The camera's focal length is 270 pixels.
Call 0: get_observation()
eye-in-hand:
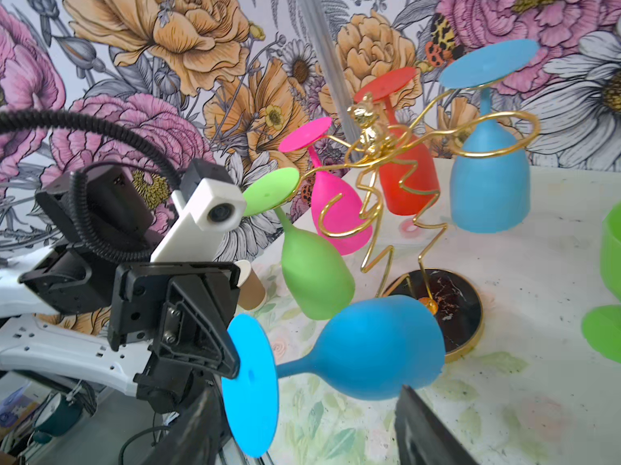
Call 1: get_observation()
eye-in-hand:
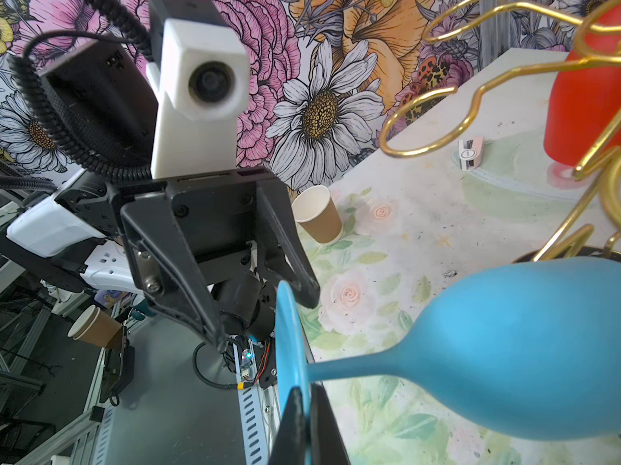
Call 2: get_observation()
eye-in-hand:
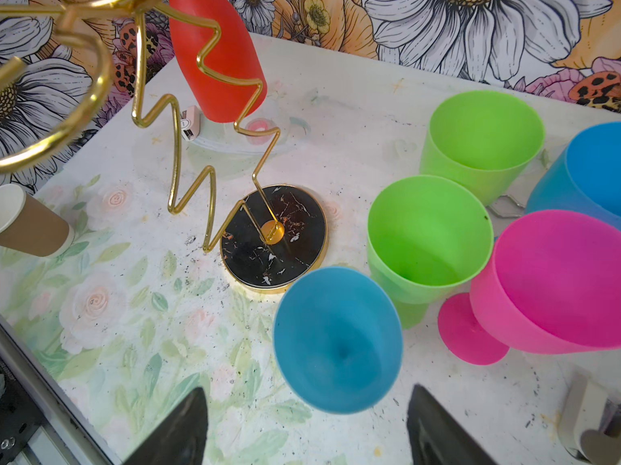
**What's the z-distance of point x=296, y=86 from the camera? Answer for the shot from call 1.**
Around 23.9 inches.

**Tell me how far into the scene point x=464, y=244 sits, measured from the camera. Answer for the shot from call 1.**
16.5 inches or so.

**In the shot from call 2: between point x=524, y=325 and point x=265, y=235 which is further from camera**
Point x=265, y=235 is deeper.

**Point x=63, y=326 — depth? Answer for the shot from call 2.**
Estimated at 15.2 inches.

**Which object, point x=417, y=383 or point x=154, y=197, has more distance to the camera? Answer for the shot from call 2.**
It would be point x=154, y=197.

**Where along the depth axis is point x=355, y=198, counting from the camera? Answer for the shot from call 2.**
16.0 inches or so.

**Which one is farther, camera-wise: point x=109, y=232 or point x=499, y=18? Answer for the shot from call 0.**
Point x=499, y=18, it's more distant.

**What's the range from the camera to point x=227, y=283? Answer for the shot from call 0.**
Estimated at 8.9 inches.

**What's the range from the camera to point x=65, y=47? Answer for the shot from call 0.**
I'd estimate 20.3 inches.

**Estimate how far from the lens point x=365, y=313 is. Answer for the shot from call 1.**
It's about 17.0 inches away.

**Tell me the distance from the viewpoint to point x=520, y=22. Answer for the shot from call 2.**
I'd estimate 16.2 inches.

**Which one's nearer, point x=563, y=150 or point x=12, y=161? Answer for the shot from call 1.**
Pretty sure it's point x=563, y=150.

